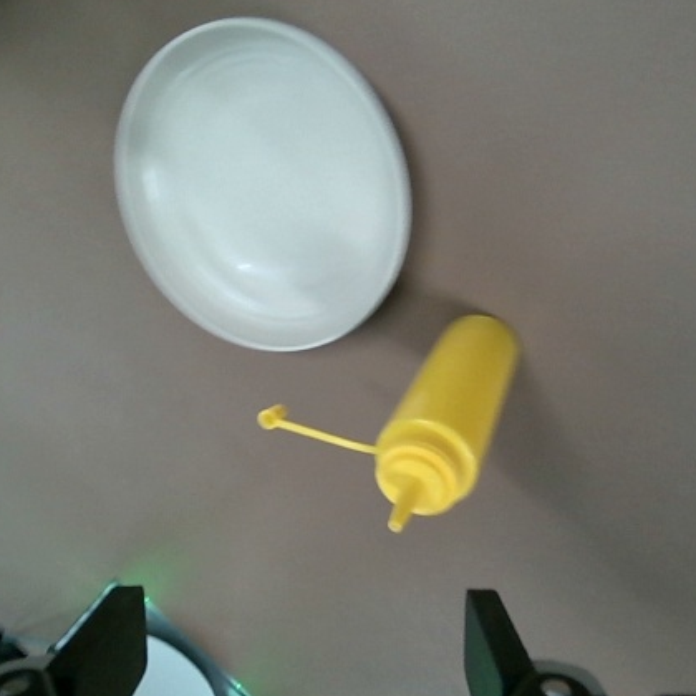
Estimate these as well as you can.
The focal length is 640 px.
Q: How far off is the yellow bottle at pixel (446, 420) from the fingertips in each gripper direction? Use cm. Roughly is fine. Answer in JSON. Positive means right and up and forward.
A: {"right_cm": 6, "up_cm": 3, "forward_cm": 14}
